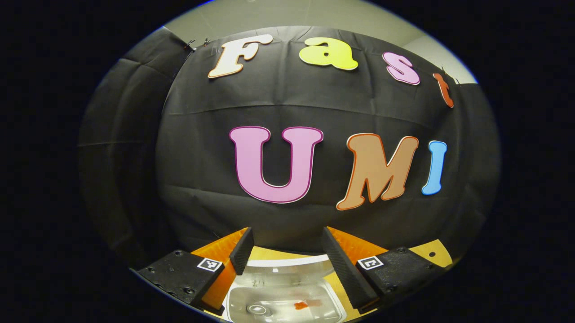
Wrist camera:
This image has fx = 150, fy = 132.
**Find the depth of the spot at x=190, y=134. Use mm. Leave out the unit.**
476

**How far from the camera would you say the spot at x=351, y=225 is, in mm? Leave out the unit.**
476

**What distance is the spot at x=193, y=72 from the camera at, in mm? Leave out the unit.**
438

